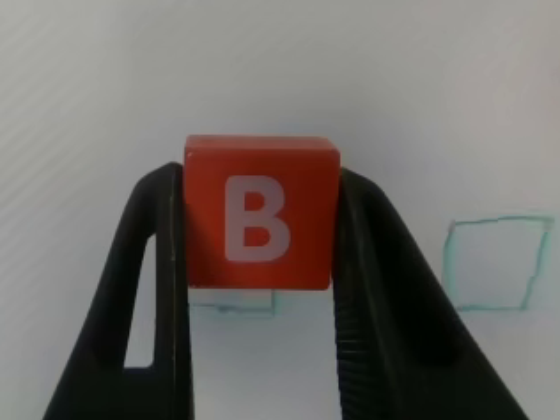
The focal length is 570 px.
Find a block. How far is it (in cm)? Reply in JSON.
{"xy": [259, 178], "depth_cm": 10.9}
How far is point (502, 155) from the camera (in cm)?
22.4
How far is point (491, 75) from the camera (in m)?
0.215
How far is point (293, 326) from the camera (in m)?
0.235
